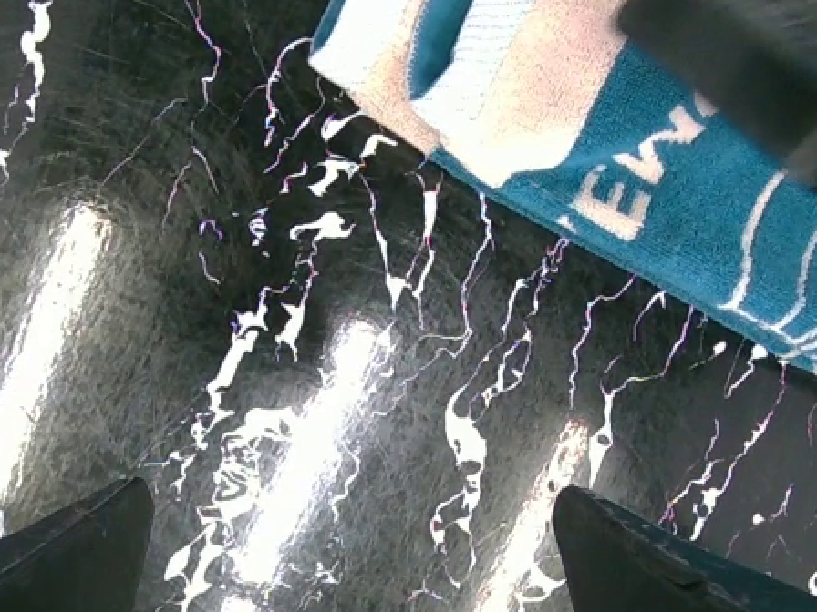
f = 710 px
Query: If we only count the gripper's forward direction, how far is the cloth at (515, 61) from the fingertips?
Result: About 156 mm along the axis.
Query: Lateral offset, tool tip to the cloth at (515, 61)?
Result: About 51 mm to the right.
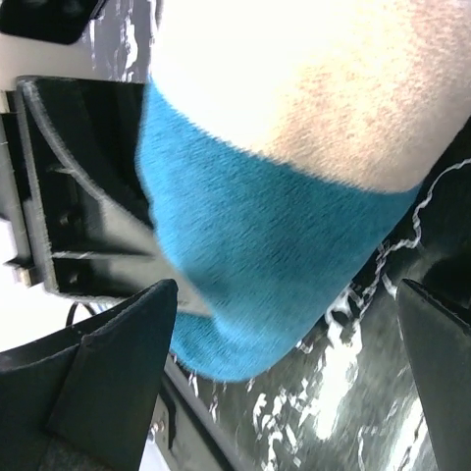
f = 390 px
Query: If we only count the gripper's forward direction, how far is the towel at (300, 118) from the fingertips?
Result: About 6 mm along the axis.
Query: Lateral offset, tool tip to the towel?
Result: About 4 mm to the right.
